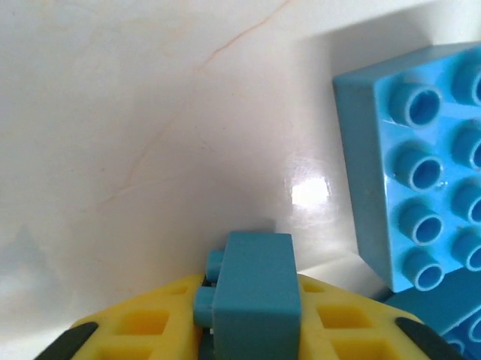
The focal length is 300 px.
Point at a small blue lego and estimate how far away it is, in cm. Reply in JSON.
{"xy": [255, 274], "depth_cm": 7.2}
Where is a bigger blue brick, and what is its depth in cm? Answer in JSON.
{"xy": [413, 194], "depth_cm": 7.4}
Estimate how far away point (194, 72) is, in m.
0.07
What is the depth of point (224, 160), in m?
0.08
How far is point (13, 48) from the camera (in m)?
0.06
